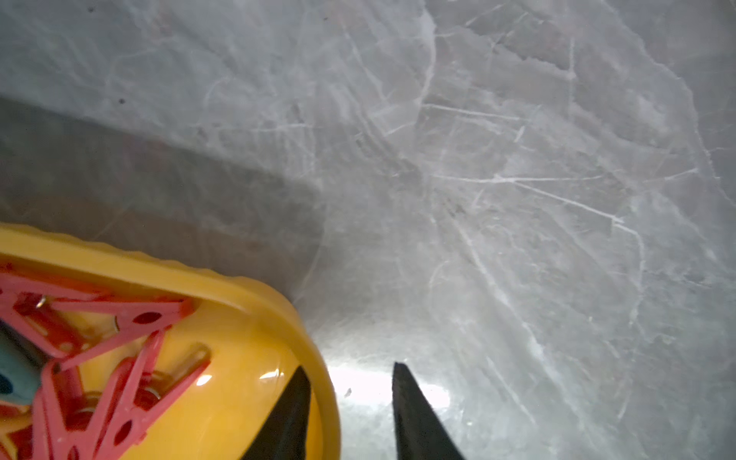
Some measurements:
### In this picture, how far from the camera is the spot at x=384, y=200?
about 5.9 inches

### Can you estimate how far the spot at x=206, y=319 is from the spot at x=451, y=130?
about 6.4 inches

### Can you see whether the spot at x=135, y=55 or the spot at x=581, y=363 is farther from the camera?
the spot at x=581, y=363

